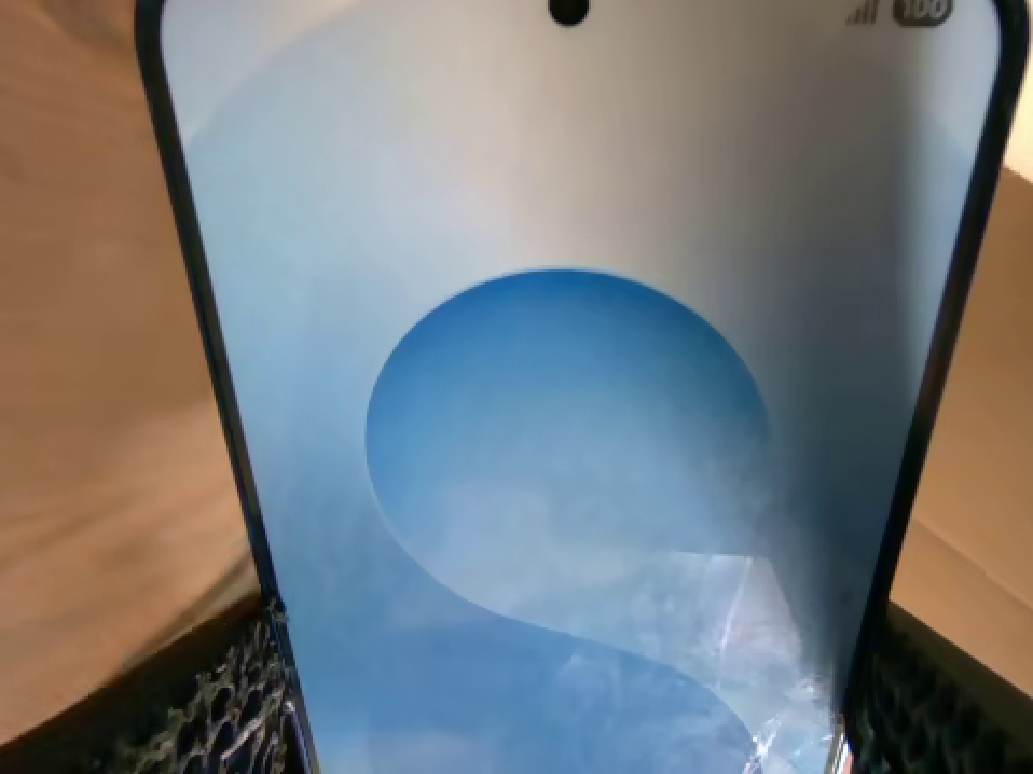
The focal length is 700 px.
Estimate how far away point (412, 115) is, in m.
0.062
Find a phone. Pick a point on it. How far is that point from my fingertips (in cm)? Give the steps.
Where the fingertips would meet: pixel (569, 634), depth ≈ 9.5 cm
Phone: pixel (572, 408), depth ≈ 7.4 cm
Forward = object depth − fingertip depth = 7.4 − 9.5 = -2.1 cm
Right of the fingertips ≈ 0.1 cm
Down from the fingertips ≈ -3.1 cm
Distance = √(forward² + right² + down²) = √((-2.1)² + 0.1² + (-3.1)²) = 3.7 cm
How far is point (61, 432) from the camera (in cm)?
23.9
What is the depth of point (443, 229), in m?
0.067
